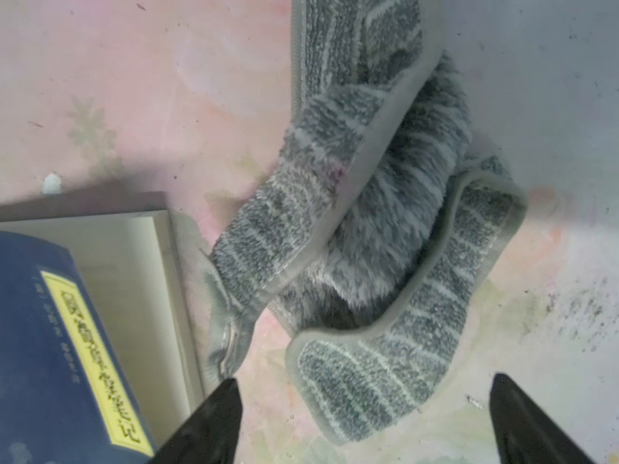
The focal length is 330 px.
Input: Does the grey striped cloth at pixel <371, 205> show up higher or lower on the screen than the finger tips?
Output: The grey striped cloth at pixel <371, 205> is higher in the picture.
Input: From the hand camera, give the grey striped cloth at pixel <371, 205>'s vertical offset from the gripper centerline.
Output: Roughly 3.7 cm up.
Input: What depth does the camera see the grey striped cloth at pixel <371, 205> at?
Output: Roughly 11.0 cm from the viewpoint.
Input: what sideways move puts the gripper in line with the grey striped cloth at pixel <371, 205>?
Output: About 0.5 cm right, I think.
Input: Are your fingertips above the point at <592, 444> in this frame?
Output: Yes.
